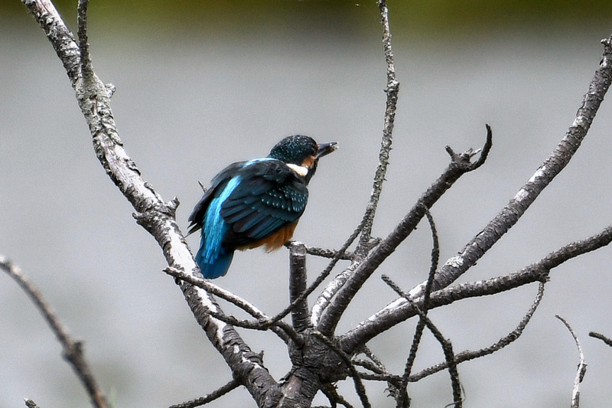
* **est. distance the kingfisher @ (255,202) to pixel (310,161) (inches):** 6
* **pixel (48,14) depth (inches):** 33
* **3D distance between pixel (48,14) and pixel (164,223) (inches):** 8
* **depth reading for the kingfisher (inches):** 36
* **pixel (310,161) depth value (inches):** 42
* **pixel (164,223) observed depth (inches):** 30
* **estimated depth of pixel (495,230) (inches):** 26
